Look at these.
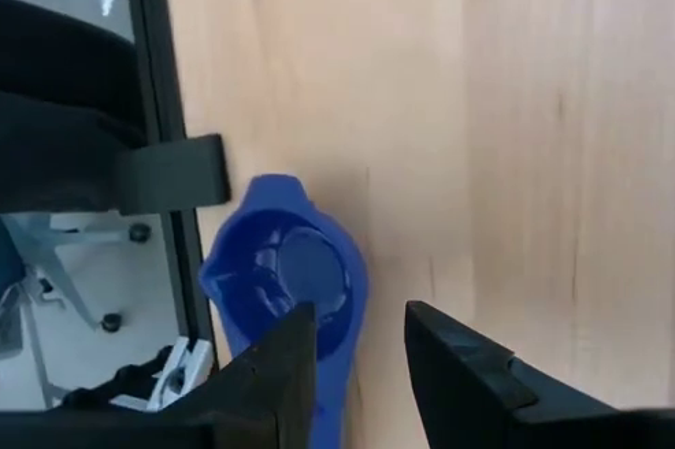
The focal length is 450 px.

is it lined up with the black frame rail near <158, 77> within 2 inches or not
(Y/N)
N.
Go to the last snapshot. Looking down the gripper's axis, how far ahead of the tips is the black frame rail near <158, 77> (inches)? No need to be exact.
3 inches.
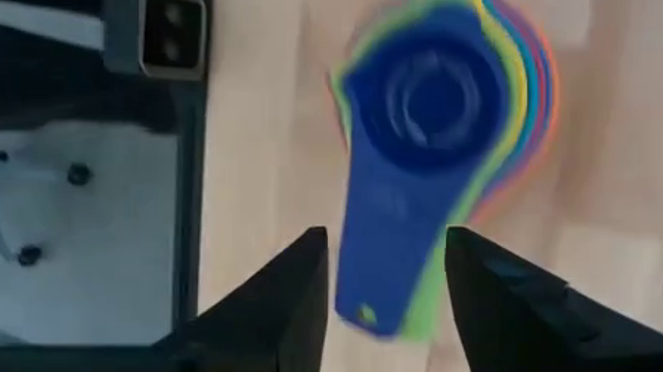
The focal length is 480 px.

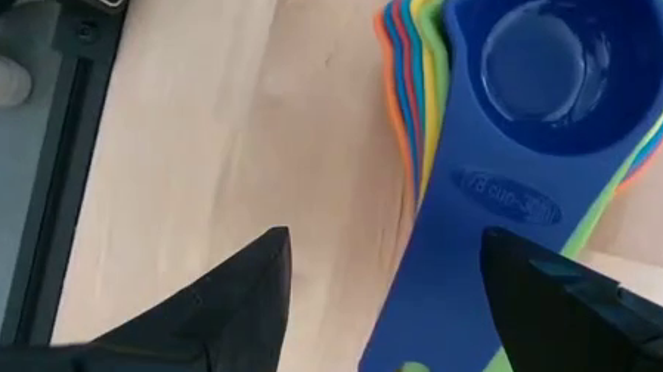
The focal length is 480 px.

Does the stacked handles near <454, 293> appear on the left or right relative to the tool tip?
Right.
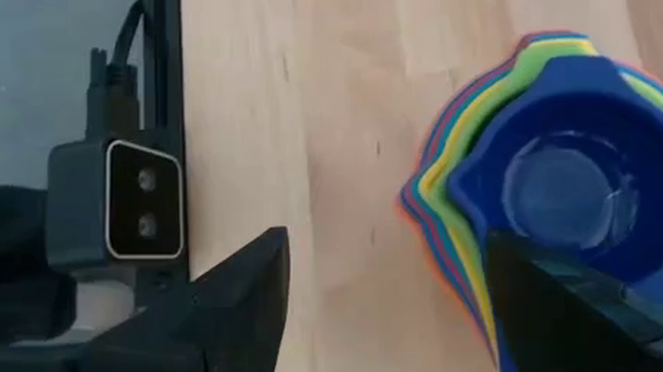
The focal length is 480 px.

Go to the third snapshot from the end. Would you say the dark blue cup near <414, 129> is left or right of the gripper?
Right.
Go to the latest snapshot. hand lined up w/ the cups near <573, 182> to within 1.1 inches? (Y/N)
N.
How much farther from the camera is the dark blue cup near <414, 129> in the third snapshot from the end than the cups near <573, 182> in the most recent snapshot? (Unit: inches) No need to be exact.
2 inches.
